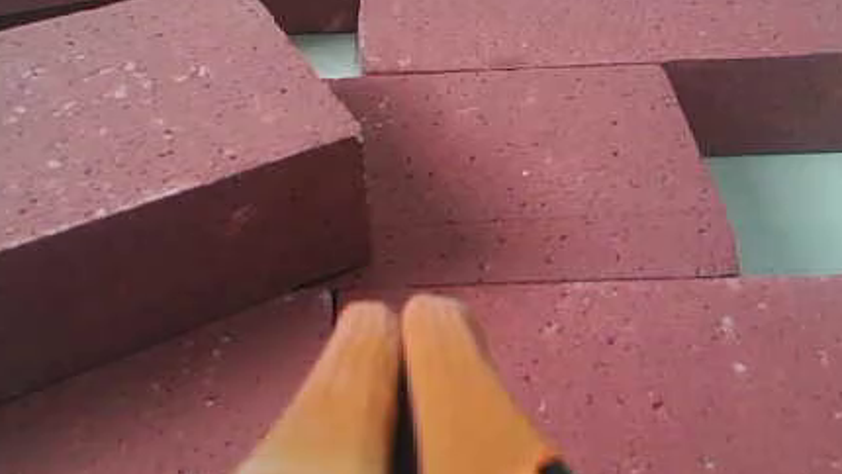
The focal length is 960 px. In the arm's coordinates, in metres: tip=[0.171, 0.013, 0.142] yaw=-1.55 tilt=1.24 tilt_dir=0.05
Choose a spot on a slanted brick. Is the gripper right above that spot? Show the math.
Slanted brick: pixel (42, 196)
Spot straight below the gripper: below the picture
Gap right in the picture ≈ -0.102 m
Gap up in the picture ≈ 0.112 m
Picture right, in the arm's axes = (cos(yaw), sin(yaw)) = (cos(-1.55), sin(-1.55)) = (0.021, -1.000)
Picture up, in the arm's axes = (-sin(yaw), cos(yaw)) = (1.000, 0.021)
Move = gap right × picture right + gap up × picture up = -0.102 × (0.021, -1.000) + 0.112 × (1.000, 0.021) = (0.110, 0.104) m
Target = tip + move = (0.171, 0.013) + (0.110, 0.104) = (0.281, 0.117) m
Length of the move = √(0.110² + 0.104²) = 0.151 m
Lined up (within 0.02 m)? 0.151 ≥ 0.02, so no
